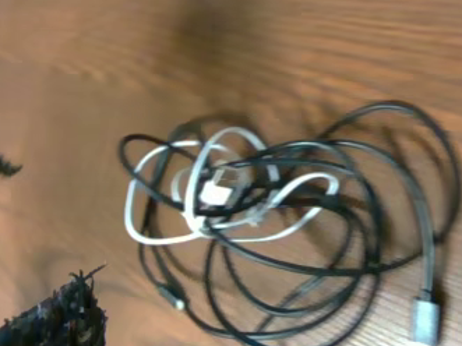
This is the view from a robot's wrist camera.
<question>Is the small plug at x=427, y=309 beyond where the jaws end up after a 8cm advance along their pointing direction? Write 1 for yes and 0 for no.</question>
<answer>1</answer>
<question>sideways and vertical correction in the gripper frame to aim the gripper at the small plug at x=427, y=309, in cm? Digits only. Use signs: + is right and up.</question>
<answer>[7.5, -12.4]</answer>
